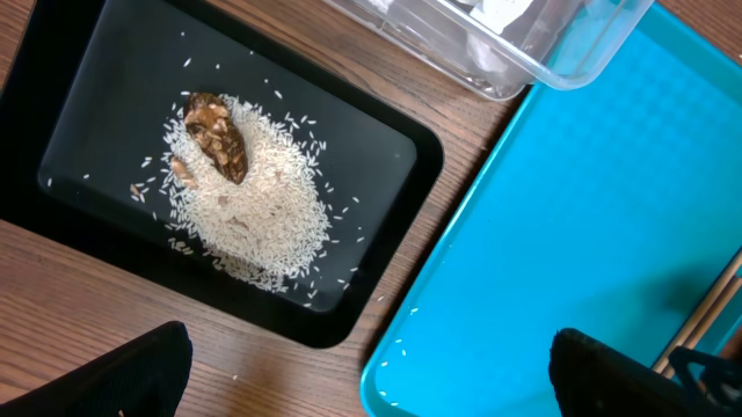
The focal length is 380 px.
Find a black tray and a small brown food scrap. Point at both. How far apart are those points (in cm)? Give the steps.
Black tray: at (99, 79), depth ~ 26.4 cm
Small brown food scrap: at (212, 129), depth ~ 25.9 cm
Gap across the image ~ 9.1 cm
Depth gap = 26.4 - 25.9 = 0.5 cm
Distance = sqrt(gap across the image**2 + depth gap**2) = sqrt(9.1**2 + 0.5**2) = 9.1 cm
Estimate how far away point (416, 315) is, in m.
0.33
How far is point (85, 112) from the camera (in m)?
0.27
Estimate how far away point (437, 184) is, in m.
0.31
